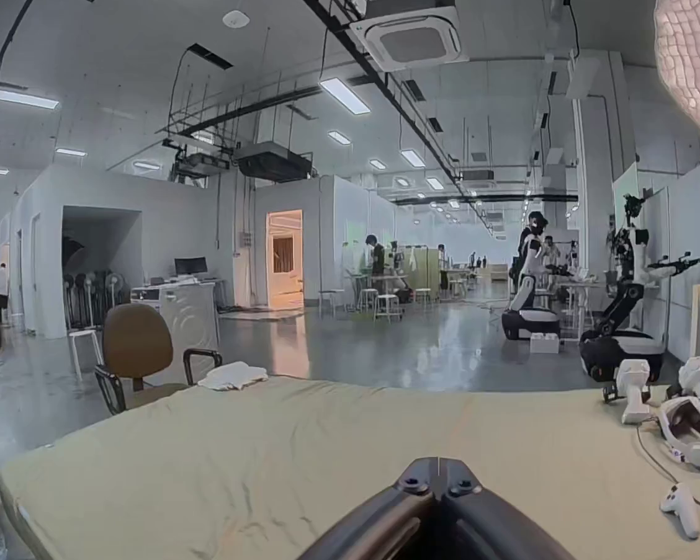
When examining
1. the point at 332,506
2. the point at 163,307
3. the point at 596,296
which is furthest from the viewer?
the point at 596,296

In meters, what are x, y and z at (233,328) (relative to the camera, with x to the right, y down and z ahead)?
(-2.074, 0.810, 6.019)

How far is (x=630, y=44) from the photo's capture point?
3.94 m

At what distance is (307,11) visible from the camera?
4.72 meters

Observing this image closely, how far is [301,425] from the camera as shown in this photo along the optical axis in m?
0.99

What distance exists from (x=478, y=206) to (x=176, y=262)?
6.60 metres

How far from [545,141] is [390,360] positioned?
626.7cm

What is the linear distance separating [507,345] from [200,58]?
7.46m

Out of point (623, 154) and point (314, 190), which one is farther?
point (314, 190)

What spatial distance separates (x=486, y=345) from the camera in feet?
12.79

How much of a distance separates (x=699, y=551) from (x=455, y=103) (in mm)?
8588

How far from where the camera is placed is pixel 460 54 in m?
3.21

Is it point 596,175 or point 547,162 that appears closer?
point 596,175

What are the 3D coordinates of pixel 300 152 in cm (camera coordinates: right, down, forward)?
(-126.1, -294.5, 799.7)

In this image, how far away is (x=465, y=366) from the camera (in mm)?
3150

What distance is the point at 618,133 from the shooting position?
458.2 centimetres

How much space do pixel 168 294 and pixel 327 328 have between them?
330.6 cm

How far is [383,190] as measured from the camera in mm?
8238

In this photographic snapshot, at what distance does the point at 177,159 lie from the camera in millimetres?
7051

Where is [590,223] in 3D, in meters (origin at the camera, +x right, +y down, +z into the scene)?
(3.916, -1.033, 4.854)

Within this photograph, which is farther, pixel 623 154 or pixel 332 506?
pixel 623 154

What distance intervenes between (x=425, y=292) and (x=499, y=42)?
16.841 feet

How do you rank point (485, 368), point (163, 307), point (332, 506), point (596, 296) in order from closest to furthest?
point (332, 506) → point (163, 307) → point (485, 368) → point (596, 296)
